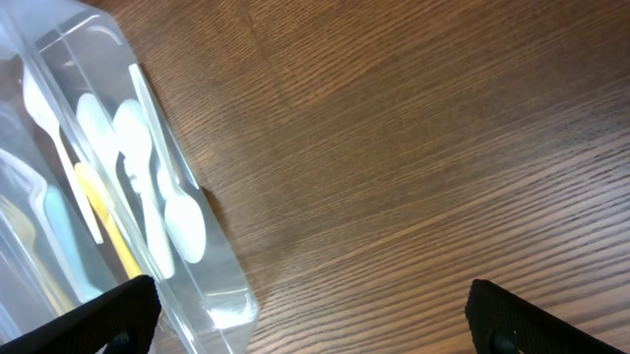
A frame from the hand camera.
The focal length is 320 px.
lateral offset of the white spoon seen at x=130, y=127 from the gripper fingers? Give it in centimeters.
left: 15.4 centimeters
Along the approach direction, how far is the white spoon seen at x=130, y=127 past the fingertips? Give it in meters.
0.187 meters
